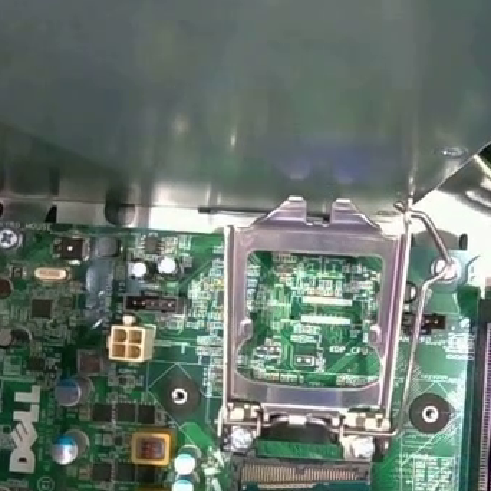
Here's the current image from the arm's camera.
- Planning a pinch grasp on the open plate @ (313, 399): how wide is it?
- 1.9 inches
